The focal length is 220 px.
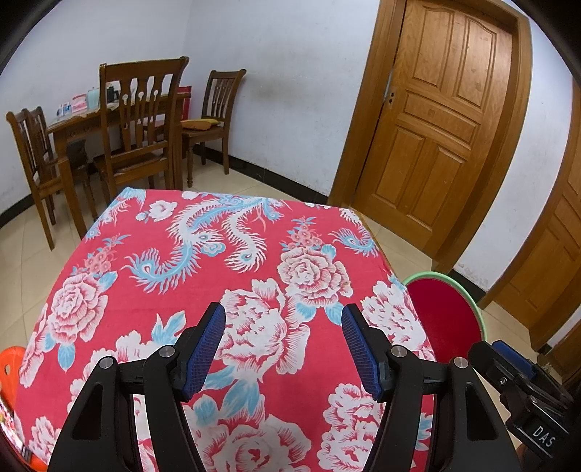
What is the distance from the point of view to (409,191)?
4.495 feet

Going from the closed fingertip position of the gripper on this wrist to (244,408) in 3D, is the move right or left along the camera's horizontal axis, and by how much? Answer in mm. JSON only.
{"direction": "left", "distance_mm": 39}

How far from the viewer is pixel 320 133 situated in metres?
1.33

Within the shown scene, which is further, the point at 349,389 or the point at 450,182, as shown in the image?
the point at 450,182

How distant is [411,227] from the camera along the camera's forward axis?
57.36 inches

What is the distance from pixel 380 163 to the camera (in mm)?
1424

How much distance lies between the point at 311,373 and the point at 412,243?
158.9 cm

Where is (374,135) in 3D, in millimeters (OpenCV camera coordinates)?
(628, -796, 1352)

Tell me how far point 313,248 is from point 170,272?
0.23m

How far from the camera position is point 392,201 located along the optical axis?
148.6 centimetres

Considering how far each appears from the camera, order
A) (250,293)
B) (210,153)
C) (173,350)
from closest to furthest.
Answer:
(173,350) → (250,293) → (210,153)

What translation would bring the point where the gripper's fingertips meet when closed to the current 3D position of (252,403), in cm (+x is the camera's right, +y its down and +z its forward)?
(-3.1, 11.6, 4.8)

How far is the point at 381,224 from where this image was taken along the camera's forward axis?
1609 mm

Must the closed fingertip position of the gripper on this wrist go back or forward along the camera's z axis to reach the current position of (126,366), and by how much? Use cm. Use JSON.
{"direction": "back", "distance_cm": 6.8}

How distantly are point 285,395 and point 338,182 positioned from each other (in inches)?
55.23

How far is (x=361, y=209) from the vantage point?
5.453 ft

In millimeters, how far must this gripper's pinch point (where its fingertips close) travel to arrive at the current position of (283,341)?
130

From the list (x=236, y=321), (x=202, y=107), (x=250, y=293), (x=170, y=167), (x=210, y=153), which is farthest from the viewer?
(x=210, y=153)

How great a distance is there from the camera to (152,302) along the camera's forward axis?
0.24m

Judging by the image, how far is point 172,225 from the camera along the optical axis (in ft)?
1.17

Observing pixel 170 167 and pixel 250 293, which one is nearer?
pixel 250 293

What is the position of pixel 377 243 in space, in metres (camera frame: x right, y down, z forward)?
(0.187, -0.010, 0.430)

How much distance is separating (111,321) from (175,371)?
0.22 metres

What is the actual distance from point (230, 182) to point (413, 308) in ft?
5.54

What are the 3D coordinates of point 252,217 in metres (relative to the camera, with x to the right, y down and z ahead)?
(-0.063, -0.058, 0.415)

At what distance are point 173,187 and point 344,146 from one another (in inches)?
42.12

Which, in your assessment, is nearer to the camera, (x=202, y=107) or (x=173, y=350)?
(x=173, y=350)
